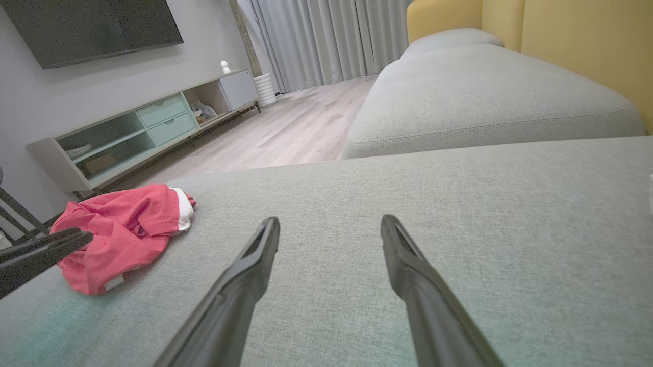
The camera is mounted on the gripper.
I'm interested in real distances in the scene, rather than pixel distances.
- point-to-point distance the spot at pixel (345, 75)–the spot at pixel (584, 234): 3777 millimetres
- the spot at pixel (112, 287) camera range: 245 millimetres
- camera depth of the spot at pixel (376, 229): 218 millimetres
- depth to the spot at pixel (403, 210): 230 millimetres
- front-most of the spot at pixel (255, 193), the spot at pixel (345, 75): the spot at pixel (255, 193)
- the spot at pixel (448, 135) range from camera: 484 millimetres
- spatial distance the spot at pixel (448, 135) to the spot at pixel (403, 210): 334 millimetres
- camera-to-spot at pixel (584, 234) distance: 162 millimetres
